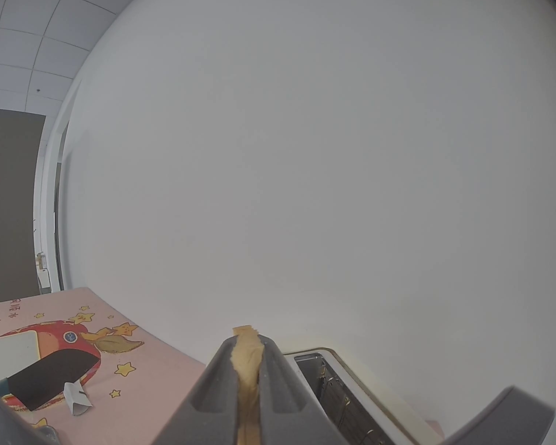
camera range to the spot at [323, 91] = 225 mm
farther from viewpoint the spot at [378, 320] vs the spot at [206, 75] = The spot at [206, 75]
lens-to-spot at [170, 170] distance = 327 mm
farther object (the spot at [127, 125] | the spot at [384, 183]) = The spot at [127, 125]
